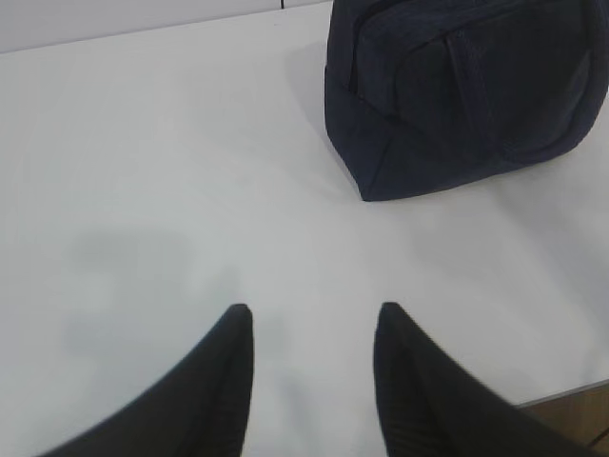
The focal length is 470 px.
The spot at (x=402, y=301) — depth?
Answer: It's roughly 37.5 centimeters from the lens.
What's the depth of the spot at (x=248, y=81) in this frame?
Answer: It's roughly 55.1 centimeters from the lens.
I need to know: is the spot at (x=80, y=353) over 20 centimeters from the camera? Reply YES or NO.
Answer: YES
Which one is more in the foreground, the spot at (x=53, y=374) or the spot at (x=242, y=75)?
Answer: The spot at (x=53, y=374).
